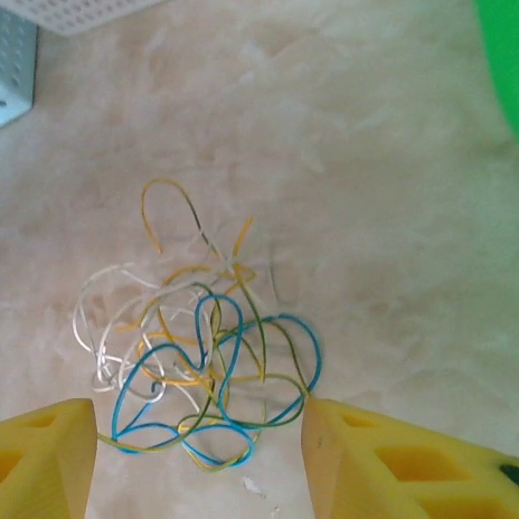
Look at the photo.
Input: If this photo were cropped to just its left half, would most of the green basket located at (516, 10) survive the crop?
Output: no
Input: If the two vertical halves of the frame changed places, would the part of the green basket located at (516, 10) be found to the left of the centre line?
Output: yes
